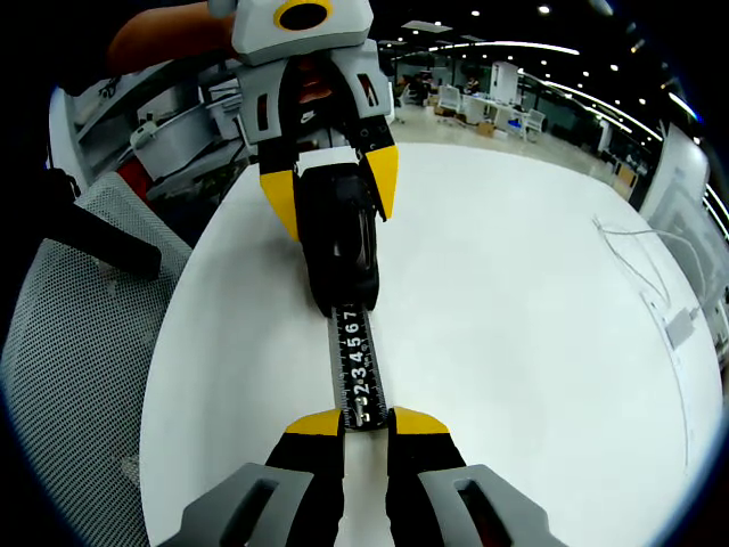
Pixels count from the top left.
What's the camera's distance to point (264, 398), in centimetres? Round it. 13
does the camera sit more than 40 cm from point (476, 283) No.
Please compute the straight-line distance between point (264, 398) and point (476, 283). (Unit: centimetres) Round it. 18
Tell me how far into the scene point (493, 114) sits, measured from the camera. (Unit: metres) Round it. 2.65
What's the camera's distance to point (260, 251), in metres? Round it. 0.22
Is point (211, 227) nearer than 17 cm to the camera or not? No.
